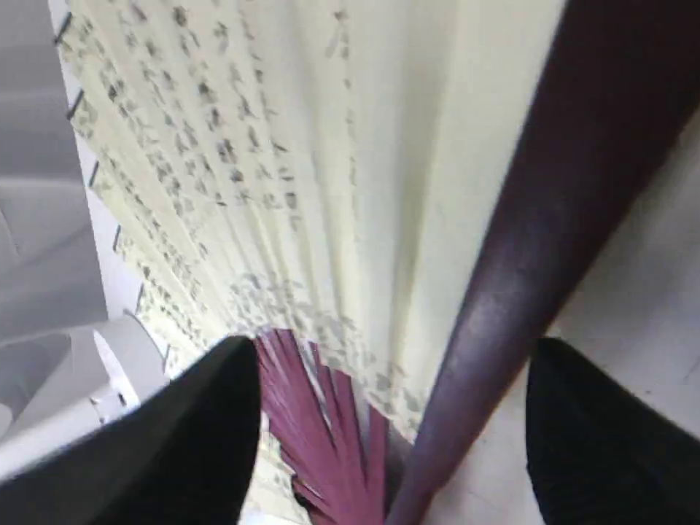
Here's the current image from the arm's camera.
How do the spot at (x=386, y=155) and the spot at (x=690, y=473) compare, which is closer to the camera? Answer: spot at (x=690, y=473)
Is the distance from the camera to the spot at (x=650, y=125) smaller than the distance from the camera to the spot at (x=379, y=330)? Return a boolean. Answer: True
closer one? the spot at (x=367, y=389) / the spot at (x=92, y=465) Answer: spot at (x=92, y=465)
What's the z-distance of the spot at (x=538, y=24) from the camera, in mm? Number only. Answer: 100
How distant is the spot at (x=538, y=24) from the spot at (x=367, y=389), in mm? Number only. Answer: 131
